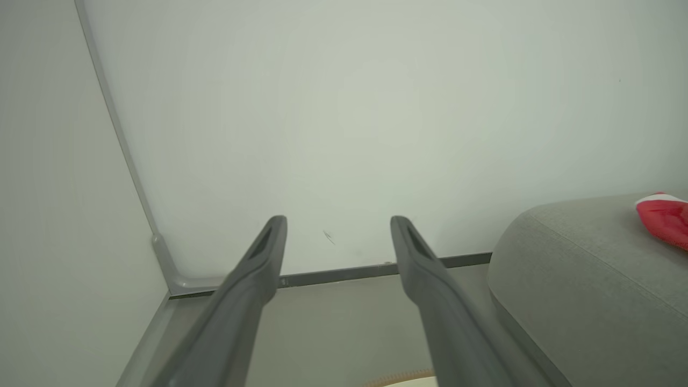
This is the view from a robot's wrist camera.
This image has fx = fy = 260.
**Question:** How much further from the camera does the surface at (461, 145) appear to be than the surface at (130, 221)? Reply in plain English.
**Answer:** Estimated 0.119 metres.

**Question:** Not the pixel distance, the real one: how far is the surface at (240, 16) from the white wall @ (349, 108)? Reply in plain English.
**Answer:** It comes to 0.323 metres.

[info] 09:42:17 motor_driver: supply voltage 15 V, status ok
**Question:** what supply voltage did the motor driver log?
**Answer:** it logged a supply voltage of 15 V.

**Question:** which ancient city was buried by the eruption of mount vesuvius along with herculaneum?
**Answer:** pompeii

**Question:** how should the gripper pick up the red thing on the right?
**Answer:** gently, by an edge

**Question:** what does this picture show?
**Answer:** a gripper's view of a mostly bare room corner, with part of a grey padded piece of furniture at the side.

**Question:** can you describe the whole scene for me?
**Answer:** it's a plain corner of a room with white walls, a grey floor and grey trim along the edges. a grey upholstered piece of furniture sits on the right with something red and white on top. two dark grey gripper fingers reach in from the bottom, and the edge of a pale, rounded thing peeks in between them.

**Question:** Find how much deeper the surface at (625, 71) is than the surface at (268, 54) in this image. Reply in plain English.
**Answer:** It's 0.101 metres deeper.

